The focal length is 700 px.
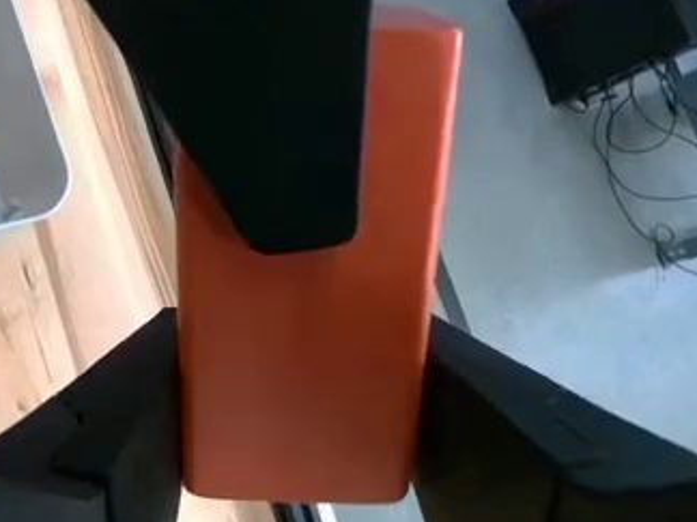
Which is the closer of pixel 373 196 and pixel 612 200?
pixel 373 196

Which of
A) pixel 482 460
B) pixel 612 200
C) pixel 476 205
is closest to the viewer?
pixel 482 460

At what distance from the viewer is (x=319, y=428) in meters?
0.090

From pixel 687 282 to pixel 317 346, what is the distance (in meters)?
3.366

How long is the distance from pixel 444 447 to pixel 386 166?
34mm

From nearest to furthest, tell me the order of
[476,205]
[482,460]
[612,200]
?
[482,460]
[476,205]
[612,200]

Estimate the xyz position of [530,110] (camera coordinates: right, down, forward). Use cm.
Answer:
(66.2, -56.4, 271.1)

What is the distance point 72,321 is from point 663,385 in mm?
2728

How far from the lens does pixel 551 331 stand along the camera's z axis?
2396mm

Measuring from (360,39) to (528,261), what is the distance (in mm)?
2432

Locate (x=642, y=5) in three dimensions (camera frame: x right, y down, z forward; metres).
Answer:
(1.041, -0.926, 2.654)

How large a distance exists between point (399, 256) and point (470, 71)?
100.39 inches

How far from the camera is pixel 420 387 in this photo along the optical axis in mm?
90

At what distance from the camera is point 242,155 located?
0.068 metres

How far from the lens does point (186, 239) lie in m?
0.080

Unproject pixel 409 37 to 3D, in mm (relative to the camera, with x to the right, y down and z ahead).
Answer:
(6, -23, 73)

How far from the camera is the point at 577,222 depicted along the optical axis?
2710 mm

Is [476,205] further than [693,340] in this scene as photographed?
No

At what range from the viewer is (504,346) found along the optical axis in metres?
2.206

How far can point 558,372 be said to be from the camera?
93.05 inches

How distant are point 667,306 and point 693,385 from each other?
0.307 meters

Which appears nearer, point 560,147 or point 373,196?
point 373,196

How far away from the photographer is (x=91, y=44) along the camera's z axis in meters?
0.464
